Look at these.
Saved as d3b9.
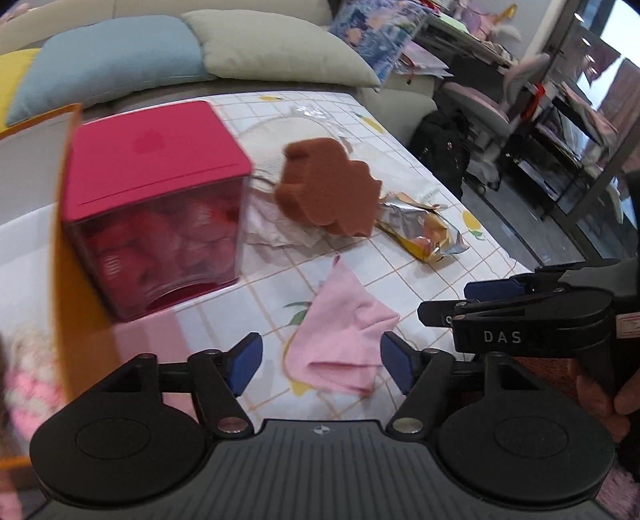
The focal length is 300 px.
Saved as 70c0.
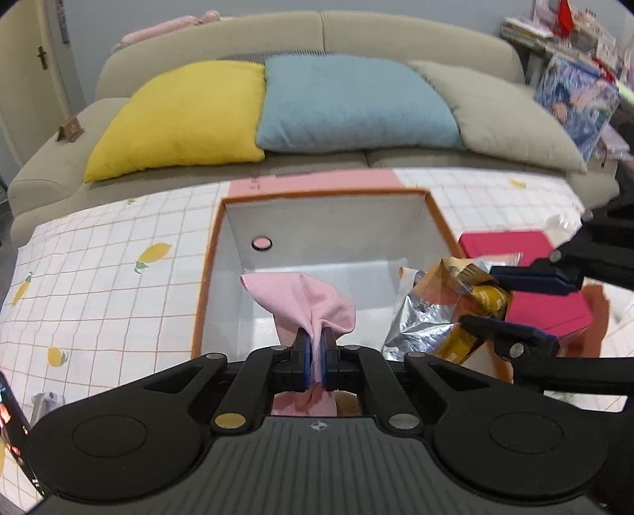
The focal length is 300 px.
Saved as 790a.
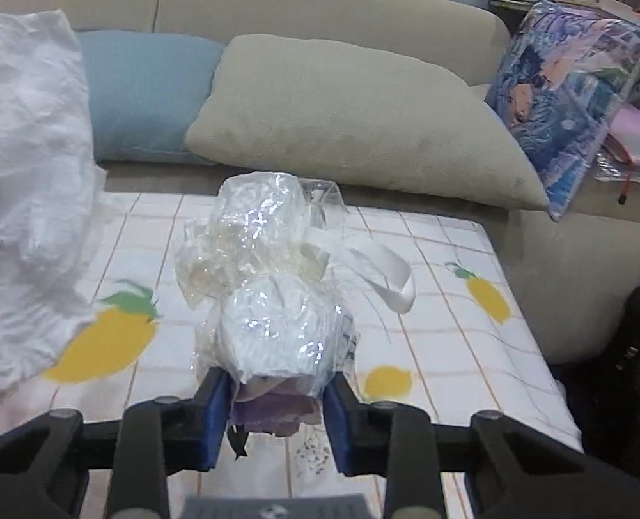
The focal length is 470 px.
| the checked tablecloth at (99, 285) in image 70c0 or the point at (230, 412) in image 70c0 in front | point at (230, 412) in image 70c0 |
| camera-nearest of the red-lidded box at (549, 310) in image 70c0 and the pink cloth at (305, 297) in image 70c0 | pink cloth |
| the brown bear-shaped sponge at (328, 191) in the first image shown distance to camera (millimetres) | 245 |
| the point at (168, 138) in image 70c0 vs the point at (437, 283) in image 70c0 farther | point at (168, 138) in image 70c0 |
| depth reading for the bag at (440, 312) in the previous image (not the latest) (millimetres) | 152 |
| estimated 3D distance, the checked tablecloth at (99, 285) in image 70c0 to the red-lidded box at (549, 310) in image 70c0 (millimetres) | 541 |
